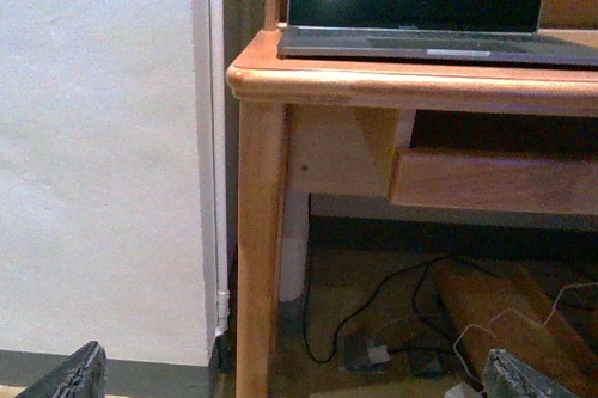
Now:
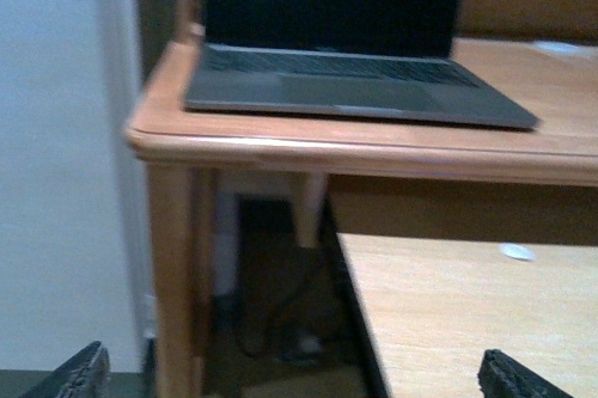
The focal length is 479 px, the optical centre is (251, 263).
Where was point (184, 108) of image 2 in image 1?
[278, 56]
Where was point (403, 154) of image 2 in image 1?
[496, 85]
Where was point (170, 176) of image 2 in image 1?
[264, 115]
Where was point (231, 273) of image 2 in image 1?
[299, 276]
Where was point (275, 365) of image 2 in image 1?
[342, 373]
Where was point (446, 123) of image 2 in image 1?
[538, 67]
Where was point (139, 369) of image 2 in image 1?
[206, 363]
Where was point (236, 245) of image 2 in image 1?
[305, 247]
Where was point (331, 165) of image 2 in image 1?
[422, 99]
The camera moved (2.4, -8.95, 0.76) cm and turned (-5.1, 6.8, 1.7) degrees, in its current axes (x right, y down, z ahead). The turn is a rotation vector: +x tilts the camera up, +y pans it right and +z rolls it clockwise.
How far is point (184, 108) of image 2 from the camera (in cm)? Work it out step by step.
Same point in image 1: (278, 56)
Lens distortion: small
Without the rotation = (278, 56) rotated by (5.1, -6.8, -1.7) degrees = (214, 3)
Shift in y = 3 - 108 = -105 px
Pixels from centre = 3 - 263 = -260 px
Depth = (focal length × move down - pixels from centre × move ahead) / shift = (479 × (-8.95) - (-260) × 0.76) / (-105) = (-4287.05 - (-197.6)) / (-105) = -4089.45 / (-105) = 38.9 cm
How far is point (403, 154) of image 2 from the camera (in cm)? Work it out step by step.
Same point in image 1: (496, 85)
Lens distortion: small
Without the rotation = (496, 85) rotated by (5.1, -6.8, -1.7) degrees = (430, 39)
Shift in y = 39 - 154 = -115 px
Pixels from centre = 39 - 263 = -224 px
Depth = (focal length × move down - pixels from centre × move ahead) / shift = (479 × (-8.95) - (-224) × 0.76) / (-115) = (-4287.05 - (-170.24)) / (-115) = -4116.81 / (-115) = 35.8 cm
